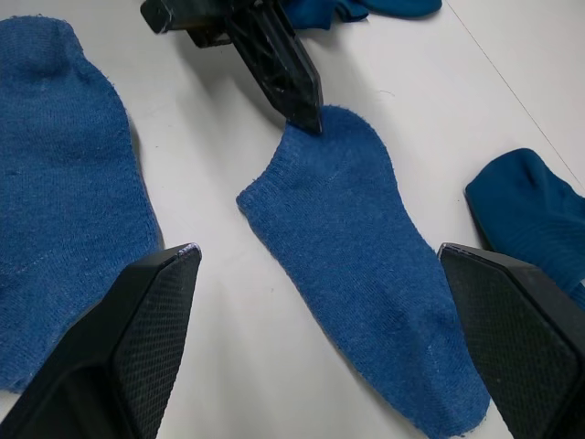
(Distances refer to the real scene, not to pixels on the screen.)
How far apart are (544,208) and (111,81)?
0.267 meters

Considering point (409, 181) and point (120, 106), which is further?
point (409, 181)

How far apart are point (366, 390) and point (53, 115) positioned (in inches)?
7.76

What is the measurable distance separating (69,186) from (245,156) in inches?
3.42

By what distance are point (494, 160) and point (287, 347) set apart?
18.2cm

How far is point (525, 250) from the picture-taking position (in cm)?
19.9

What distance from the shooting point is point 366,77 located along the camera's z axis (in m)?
0.251

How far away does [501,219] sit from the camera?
0.211 meters

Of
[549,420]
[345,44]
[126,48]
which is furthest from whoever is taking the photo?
[345,44]

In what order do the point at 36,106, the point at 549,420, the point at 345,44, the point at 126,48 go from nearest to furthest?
the point at 549,420 → the point at 36,106 → the point at 126,48 → the point at 345,44

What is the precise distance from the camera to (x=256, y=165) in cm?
19.9

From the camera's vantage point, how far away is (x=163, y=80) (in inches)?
8.17

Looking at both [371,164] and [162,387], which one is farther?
[371,164]

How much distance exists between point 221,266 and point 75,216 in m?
0.068

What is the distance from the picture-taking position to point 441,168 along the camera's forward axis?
0.232 m

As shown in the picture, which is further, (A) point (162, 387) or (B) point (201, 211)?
(B) point (201, 211)

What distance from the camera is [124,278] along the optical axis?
73 mm

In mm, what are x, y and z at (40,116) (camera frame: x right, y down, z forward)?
(-119, -48, 167)

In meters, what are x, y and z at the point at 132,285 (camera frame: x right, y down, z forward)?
(-0.031, 0.013, 0.070)

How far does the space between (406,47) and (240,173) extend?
0.182 meters

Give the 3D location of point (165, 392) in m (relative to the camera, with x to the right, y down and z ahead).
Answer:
(-0.027, 0.037, 0.076)

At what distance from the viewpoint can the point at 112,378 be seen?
56 millimetres

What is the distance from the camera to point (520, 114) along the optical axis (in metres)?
0.279
